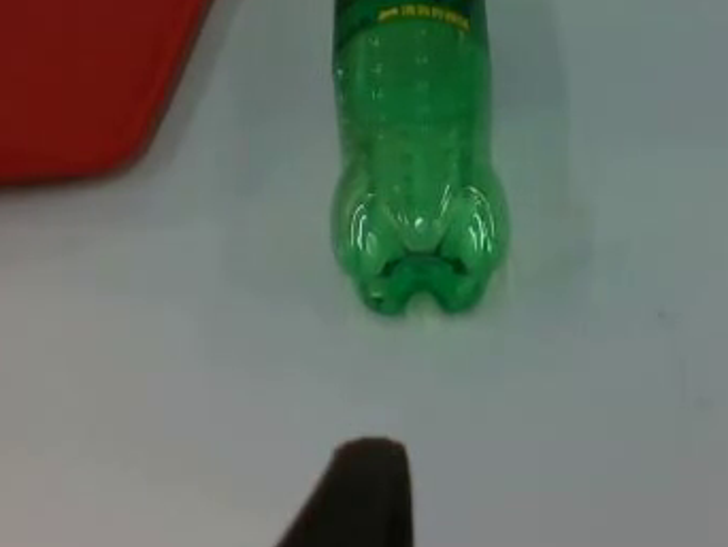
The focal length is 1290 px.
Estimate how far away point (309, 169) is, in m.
0.51
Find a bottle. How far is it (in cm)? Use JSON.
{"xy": [420, 218], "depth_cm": 43.8}
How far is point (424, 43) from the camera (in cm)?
47.5
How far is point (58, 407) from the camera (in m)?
0.44
